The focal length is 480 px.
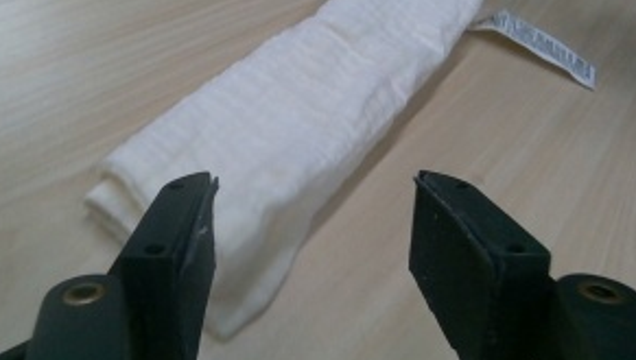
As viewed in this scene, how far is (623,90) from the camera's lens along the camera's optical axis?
33.1cm

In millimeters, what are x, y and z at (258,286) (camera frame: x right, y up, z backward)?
(-21, -38, -165)

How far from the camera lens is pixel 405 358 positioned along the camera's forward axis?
0.550 feet

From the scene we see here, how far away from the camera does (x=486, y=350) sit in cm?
7.5

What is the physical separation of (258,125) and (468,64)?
0.163 m

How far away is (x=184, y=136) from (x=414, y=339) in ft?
0.367

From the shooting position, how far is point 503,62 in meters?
0.309

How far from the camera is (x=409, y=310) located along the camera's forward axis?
179 mm

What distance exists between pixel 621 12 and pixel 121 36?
399mm

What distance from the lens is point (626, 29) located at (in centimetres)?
39.6

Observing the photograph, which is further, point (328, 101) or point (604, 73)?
point (604, 73)

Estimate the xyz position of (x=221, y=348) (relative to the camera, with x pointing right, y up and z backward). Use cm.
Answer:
(-3.1, -5.4, -15.0)

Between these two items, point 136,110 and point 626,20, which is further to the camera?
point 626,20

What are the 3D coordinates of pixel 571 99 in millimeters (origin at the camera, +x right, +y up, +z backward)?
(153, 49, -305)

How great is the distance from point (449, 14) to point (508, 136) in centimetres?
7.8

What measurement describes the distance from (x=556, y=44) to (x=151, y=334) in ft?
1.121

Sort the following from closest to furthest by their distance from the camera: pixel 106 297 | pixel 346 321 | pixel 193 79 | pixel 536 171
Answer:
pixel 106 297 → pixel 346 321 → pixel 193 79 → pixel 536 171

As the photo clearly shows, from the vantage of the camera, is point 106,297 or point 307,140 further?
point 307,140

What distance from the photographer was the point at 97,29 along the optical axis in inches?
8.64

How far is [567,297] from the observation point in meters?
0.069

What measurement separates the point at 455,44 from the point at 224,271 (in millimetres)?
221

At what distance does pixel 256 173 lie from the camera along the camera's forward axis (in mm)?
173

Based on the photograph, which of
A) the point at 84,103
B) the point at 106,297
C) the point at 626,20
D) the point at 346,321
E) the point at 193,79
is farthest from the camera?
the point at 626,20
